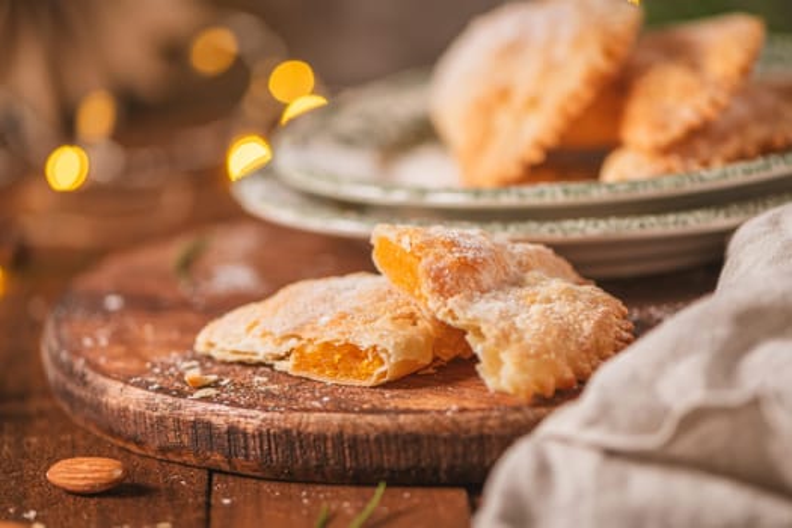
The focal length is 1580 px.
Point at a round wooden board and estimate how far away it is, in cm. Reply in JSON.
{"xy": [260, 403], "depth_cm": 45.7}
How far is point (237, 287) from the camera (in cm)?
58.1
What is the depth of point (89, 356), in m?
0.511
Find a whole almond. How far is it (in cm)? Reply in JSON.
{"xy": [86, 474], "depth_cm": 45.0}
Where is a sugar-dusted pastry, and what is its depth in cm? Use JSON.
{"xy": [334, 331], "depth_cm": 46.5}
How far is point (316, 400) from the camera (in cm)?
45.5
